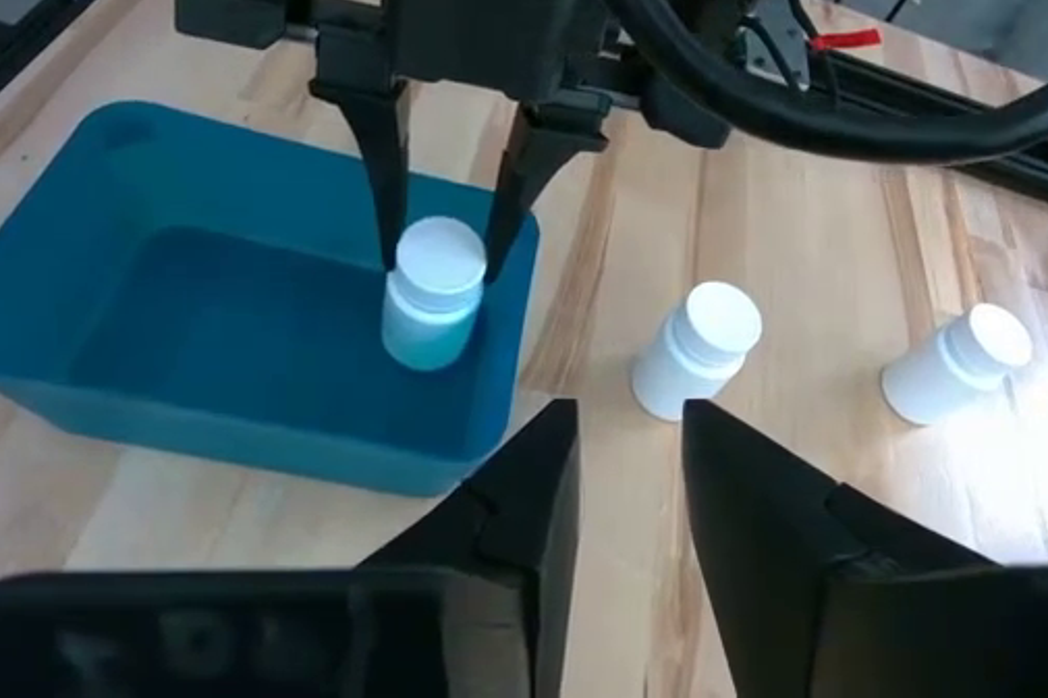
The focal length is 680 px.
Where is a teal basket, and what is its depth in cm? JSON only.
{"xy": [162, 304], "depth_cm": 30.0}
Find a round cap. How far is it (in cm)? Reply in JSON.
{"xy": [440, 250], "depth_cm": 26.9}
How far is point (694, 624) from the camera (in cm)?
29.0
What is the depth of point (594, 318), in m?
0.360
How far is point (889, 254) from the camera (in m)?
0.452
